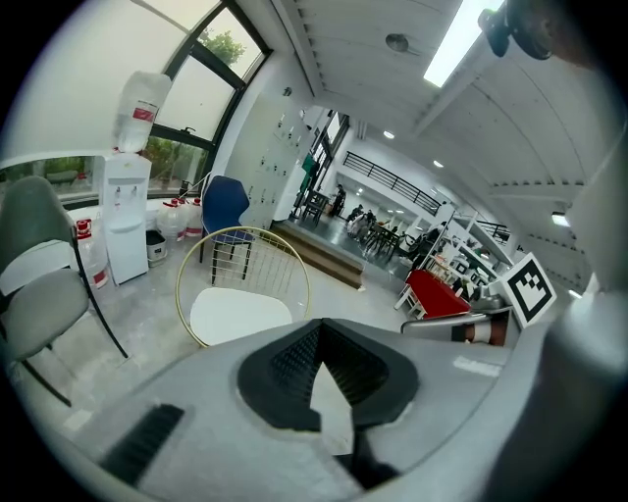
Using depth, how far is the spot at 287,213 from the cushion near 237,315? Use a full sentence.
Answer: The distance of the spot at 287,213 from the cushion near 237,315 is about 2.40 metres.
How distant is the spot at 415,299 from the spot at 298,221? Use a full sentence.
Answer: Measured in 3D, the distance from the spot at 298,221 to the spot at 415,299 is 2.80 metres.
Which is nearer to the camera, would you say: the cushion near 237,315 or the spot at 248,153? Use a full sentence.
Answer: Checking the cushion near 237,315 against the spot at 248,153, the one with less depth is the cushion near 237,315.
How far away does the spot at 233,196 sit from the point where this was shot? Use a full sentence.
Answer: The estimated depth of the spot at 233,196 from the camera is 1.22 metres.
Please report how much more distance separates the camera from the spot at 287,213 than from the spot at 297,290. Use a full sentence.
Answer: The depth gap between the spot at 297,290 and the farther spot at 287,213 is 1.14 metres.
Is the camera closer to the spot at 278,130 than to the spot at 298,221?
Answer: yes
